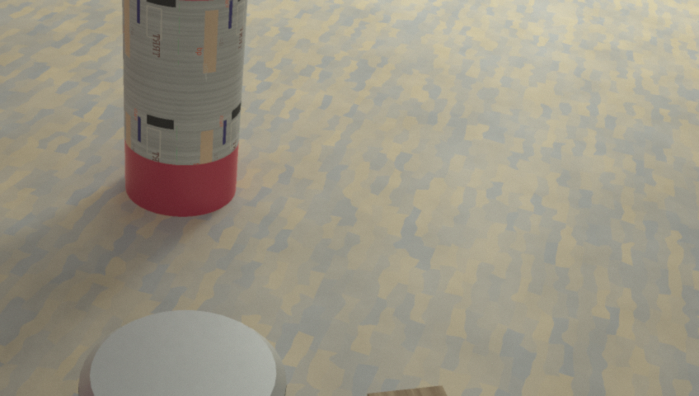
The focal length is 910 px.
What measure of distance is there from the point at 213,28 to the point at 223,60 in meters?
0.024

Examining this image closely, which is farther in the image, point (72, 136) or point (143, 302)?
point (72, 136)

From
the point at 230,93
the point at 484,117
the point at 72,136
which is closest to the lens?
the point at 230,93

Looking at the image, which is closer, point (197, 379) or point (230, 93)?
point (197, 379)

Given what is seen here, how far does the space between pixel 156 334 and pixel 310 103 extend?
447 millimetres

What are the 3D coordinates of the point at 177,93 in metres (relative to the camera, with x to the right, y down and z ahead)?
(-0.105, -0.064, 0.552)

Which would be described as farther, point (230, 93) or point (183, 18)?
point (230, 93)

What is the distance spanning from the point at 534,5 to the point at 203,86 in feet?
1.966

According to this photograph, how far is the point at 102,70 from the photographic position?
2.531 ft

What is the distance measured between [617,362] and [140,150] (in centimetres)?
32.1

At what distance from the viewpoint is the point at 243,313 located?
52.5 centimetres

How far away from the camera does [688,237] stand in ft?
2.150

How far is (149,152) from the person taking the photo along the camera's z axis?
0.578 m

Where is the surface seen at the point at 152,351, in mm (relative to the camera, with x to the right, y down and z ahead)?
(-72, 56, 332)

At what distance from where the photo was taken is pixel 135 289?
533mm

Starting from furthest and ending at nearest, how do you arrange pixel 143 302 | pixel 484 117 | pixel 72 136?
pixel 484 117 > pixel 72 136 > pixel 143 302

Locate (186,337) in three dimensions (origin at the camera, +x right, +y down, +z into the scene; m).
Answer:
(-0.061, 0.053, 0.340)

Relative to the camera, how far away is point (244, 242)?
585mm

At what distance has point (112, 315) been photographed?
51.1 cm

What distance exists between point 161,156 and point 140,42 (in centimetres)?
7.5

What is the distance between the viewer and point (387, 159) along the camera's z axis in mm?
699

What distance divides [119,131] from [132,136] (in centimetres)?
11.1

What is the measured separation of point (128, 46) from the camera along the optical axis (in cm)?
55.3
